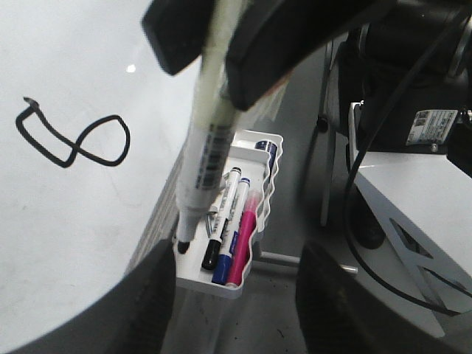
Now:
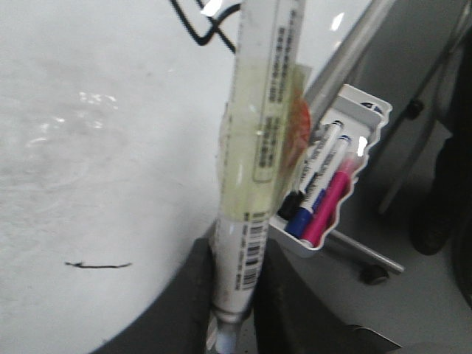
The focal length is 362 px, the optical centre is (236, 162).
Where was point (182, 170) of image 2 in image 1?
[73, 273]
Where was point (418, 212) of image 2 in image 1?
[354, 212]
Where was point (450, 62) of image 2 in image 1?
[331, 80]
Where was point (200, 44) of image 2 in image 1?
[65, 167]
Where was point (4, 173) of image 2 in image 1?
out of view
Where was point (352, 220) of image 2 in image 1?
[301, 238]
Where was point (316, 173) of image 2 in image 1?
[226, 219]
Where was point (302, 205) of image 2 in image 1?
[220, 252]
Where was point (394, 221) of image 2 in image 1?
[337, 227]
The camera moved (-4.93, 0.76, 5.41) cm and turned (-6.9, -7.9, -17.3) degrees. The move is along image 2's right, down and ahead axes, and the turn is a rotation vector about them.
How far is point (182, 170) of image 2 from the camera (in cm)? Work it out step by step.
Same point in image 1: (73, 273)
Lens distortion: small
Without the rotation = (73, 273) rotated by (6.9, 7.9, 17.3) degrees = (115, 181)
Disparity in x = 115 - 182 = -67 px
Pixels from centre = 115 - 236 = -121 px
Depth = (focal length × move right - pixels from centre × move ahead) / disparity = (362 × (-4.93) - (-121) × 5.41) / (-67) = (-1784.66 - (-654.61)) / (-67) = -1130.05 / (-67) = 16.9 cm
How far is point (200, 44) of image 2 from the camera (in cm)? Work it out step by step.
Same point in image 1: (65, 167)
Lens distortion: small
Without the rotation = (65, 167) rotated by (6.9, 7.9, 17.3) degrees = (132, 83)
Disparity in x = 132 - 200 = -68 px
Pixels from centre = 132 - 236 = -104 px
Depth = (focal length × move right - pixels from centre × move ahead) / disparity = (362 × (-4.93) - (-104) × 5.41) / (-68) = (-1784.66 - (-562.64)) / (-68) = -1222.02 / (-68) = 18.0 cm
